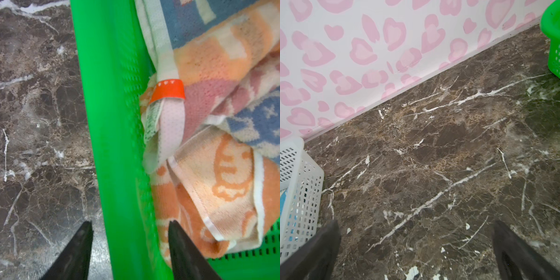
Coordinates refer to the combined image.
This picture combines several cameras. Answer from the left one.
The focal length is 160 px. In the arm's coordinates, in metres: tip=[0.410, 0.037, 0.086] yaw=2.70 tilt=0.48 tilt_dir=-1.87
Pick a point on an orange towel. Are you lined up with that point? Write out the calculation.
Orange towel: pixel (222, 194)
Spot straight below the gripper: (133, 191)
Gap right in the picture ~ 0.071 m
Gap up in the picture ~ 0.011 m
Picture right, in the arm's axes = (cos(yaw), sin(yaw)) = (cos(2.70), sin(2.70)) = (-0.904, 0.427)
Picture up, in the arm's axes = (-sin(yaw), cos(yaw)) = (-0.427, -0.904)
Move = gap right * picture right + gap up * picture up = 0.071 * (-0.904, 0.427) + 0.011 * (-0.427, -0.904) = (-0.069, 0.020) m
New position = tip + move = (0.410, 0.037) + (-0.069, 0.020) = (0.341, 0.057) m
Length of the move = sqrt((-0.069)**2 + 0.020**2) = 0.072 m
Lined up (within 0.02 m)? 0.072 >= 0.02, so no
